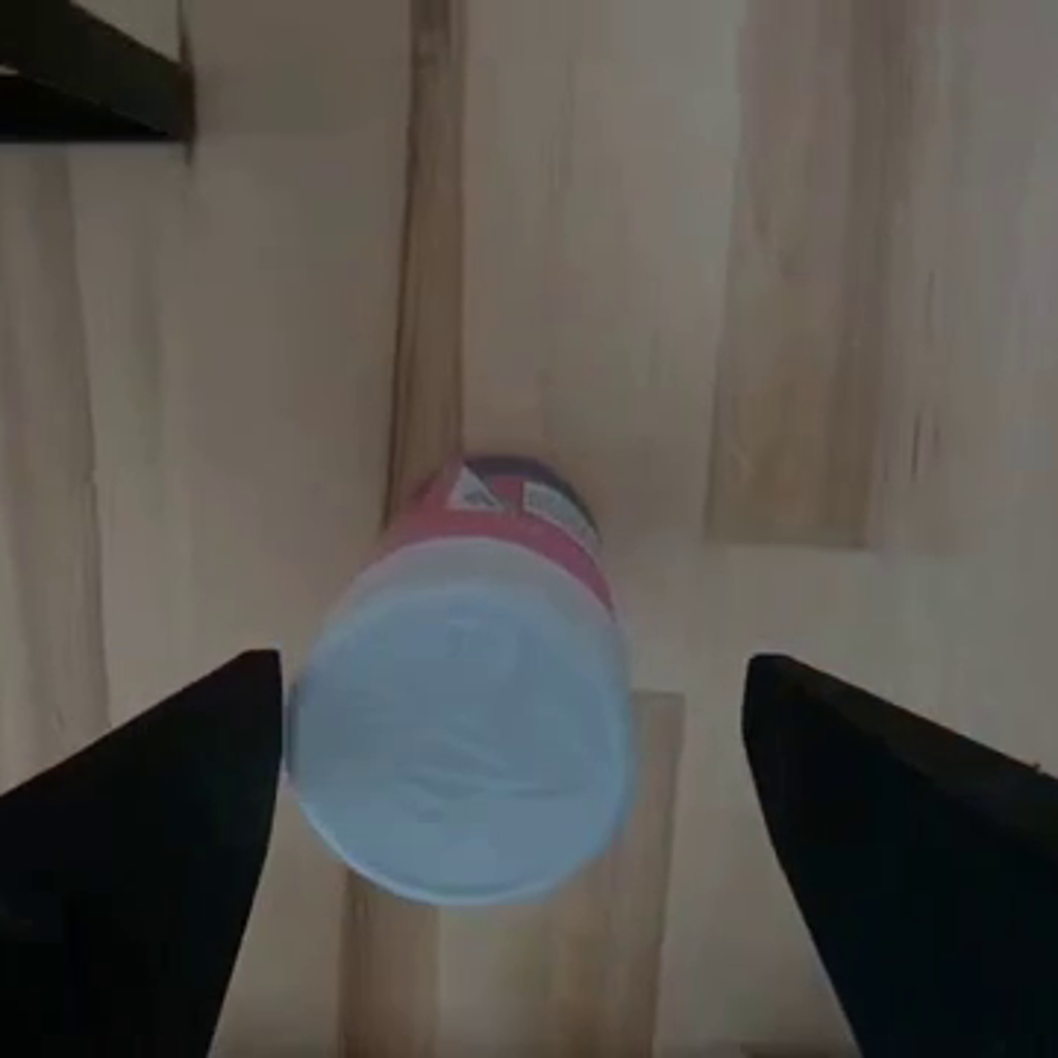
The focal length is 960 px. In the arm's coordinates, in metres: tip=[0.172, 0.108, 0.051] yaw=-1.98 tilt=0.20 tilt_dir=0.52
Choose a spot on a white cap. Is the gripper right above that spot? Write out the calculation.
White cap: pixel (462, 715)
Where the gripper would land: (535, 703)
Error right in the picture ≈ -0.006 m
Error up in the picture ≈ 0.004 m
Picture right, in the arm's axes = (cos(yaw), sin(yaw)) = (cos(-1.98), sin(-1.98)) = (-0.398, -0.917)
Picture up, in the arm's axes = (-sin(yaw), cos(yaw)) = (0.917, -0.398)
Move = error right × picture right + error up × picture up = -0.006 × (-0.398, -0.917) + 0.004 × (0.917, -0.398) = (0.006, 0.004) m
New position = tip + move = (0.172, 0.108) + (0.006, 0.004) = (0.178, 0.112) m
Distance to move = √(0.006² + 0.004²) = 0.007 m
Lined up (within 0.02 m)? 0.007 < 0.02, so yes
